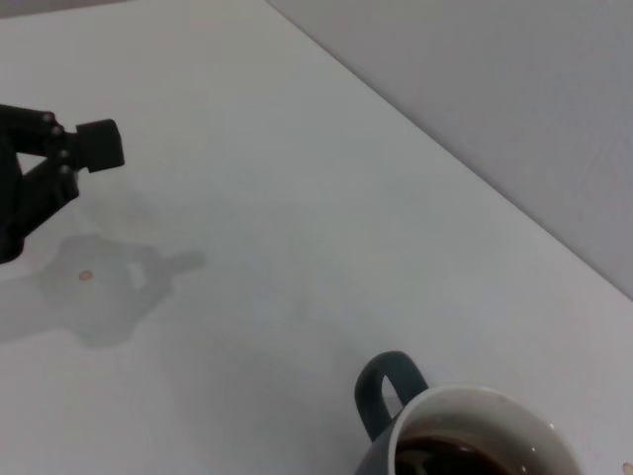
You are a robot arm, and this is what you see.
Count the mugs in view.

There is one mug.

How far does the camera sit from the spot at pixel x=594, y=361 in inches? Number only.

14.8

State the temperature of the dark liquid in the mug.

Can't tell from the photo.

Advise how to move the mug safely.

Grip it firmly by the handle and keep it upright so the liquid doesn't spill.

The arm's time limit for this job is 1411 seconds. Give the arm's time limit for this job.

1411 seconds.

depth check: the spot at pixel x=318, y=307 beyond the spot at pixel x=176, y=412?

yes

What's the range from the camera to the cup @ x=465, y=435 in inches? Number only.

10.4

